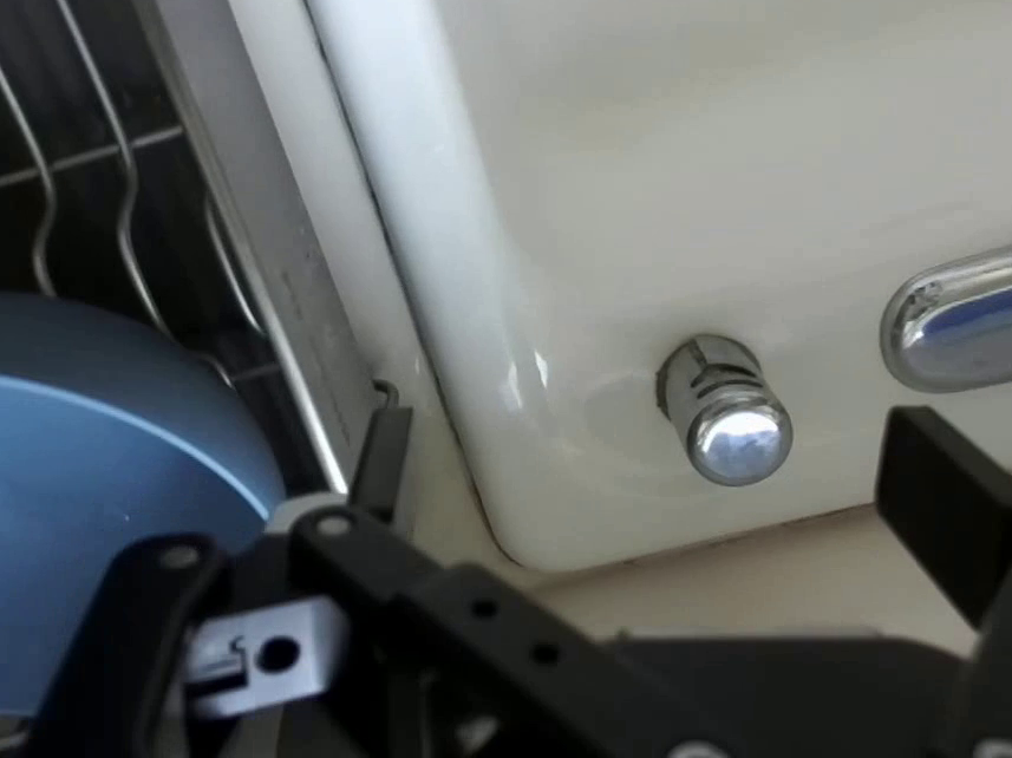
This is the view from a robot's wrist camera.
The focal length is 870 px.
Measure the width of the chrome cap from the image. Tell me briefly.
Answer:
3.8 centimeters or so.
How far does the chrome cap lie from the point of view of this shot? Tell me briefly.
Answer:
32.3 centimeters.
